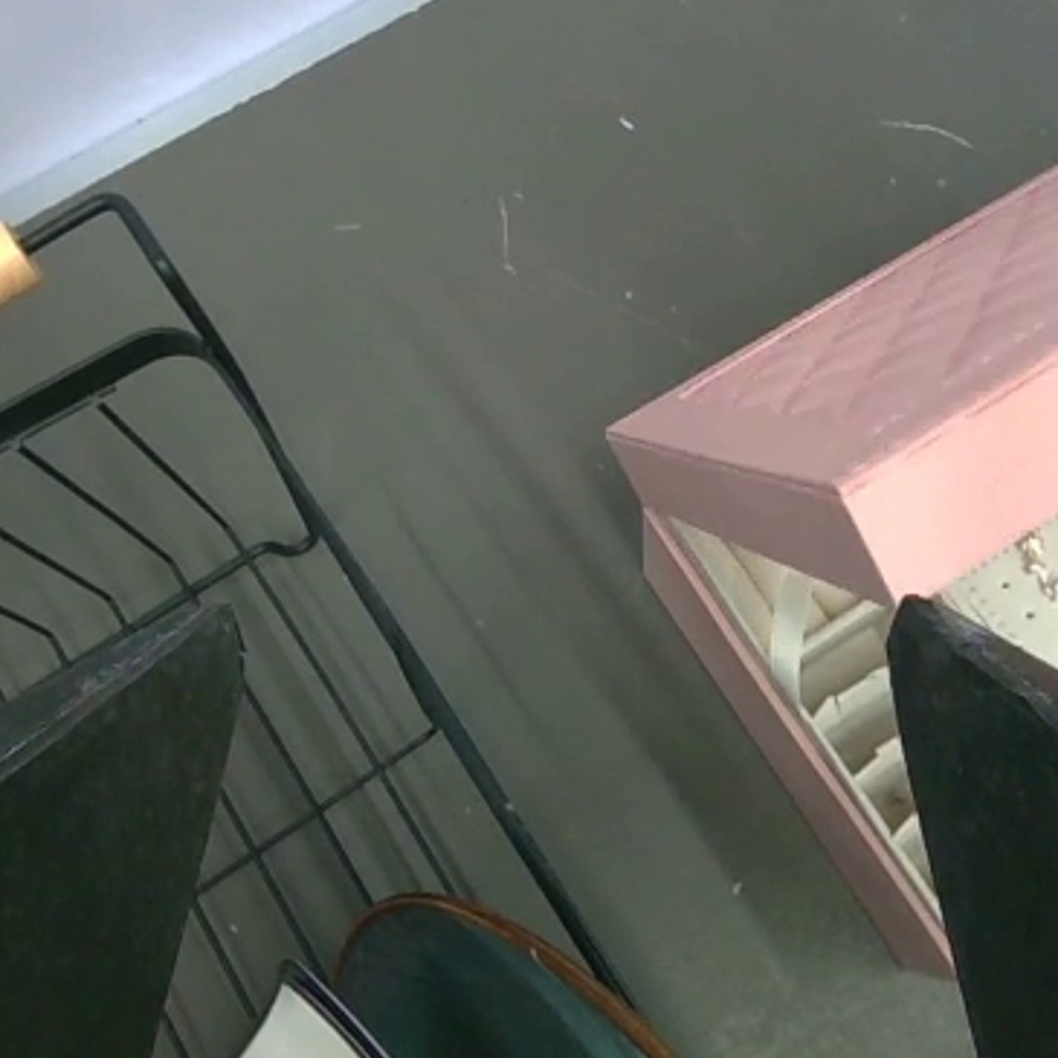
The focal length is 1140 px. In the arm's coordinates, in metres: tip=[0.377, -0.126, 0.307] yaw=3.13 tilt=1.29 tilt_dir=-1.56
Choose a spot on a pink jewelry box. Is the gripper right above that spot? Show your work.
Pink jewelry box: pixel (1015, 427)
Spot straight below the gripper: (630, 858)
Gap right in the picture: about 0.083 m
Gap up in the picture: about 0.056 m
Picture right, in the arm's axes = (cos(yaw), sin(yaw)) = (cos(3.13), sin(3.13)) = (-1.000, 0.012)
Picture up, in the arm's axes = (-sin(yaw), cos(yaw)) = (-0.012, -1.000)
Move = gap right * picture right + gap up * picture up = 0.083 * (-1.000, 0.012) + 0.056 * (-0.012, -1.000) = (-0.084, -0.055) m
New position = tip + move = (0.377, -0.126) + (-0.084, -0.055) = (0.293, -0.181) m
Distance to move = sqrt((-0.084)^2 + (-0.055)^2) = 0.100 m
Lined up (within 0.02 m)? 0.100 >= 0.02, so no
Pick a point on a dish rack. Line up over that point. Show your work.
Dish rack: pixel (56, 526)
Spot straight below the gripper: (630, 858)
Gap right in the picture: about -0.234 m
Gap up in the picture: about 0.131 m
Picture right, in the arm's axes = (cos(yaw), sin(yaw)) = (cos(3.13), sin(3.13)) = (-1.000, 0.012)
Picture up, in the arm's axes = (-sin(yaw), cos(yaw)) = (-0.012, -1.000)
Move = gap right * picture right + gap up * picture up = -0.234 * (-1.000, 0.012) + 0.131 * (-0.012, -1.000) = (0.232, -0.134) m
New position = tip + move = (0.377, -0.126) + (0.232, -0.134) = (0.609, -0.260) m
Distance to move = sqrt(0.232^2 + (-0.134)^2) = 0.268 m
Lined up before moving (within 0.02 m)? 0.268 >= 0.02, so no
